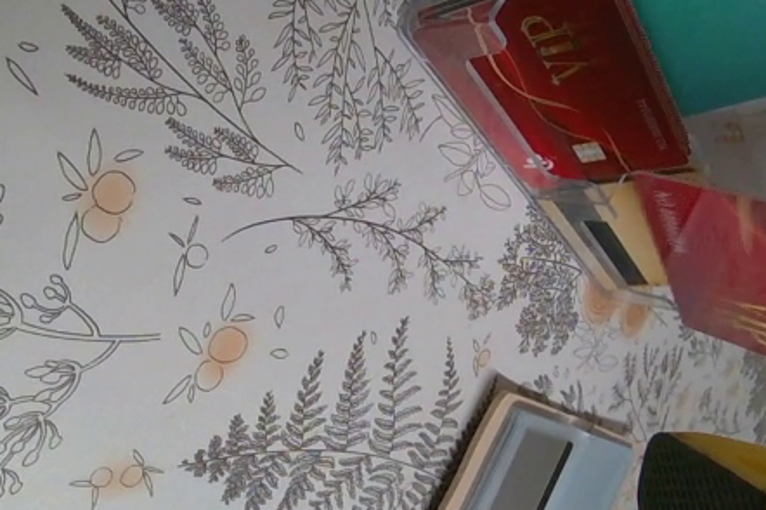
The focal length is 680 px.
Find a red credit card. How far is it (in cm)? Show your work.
Pixel: (579, 108)
Edge pixels: (475, 120), (650, 50)
Size in pixels = sqrt((650 - 475)**2 + (120 - 50)**2) = 188 px
Actual size ~ 5.6 cm
Distance from the camera = focal length * actual size / size in pixels = 680 * 5.6 / 188 = 20.3 cm
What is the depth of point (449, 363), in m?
0.26
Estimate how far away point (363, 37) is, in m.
0.19
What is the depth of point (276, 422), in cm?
21.0
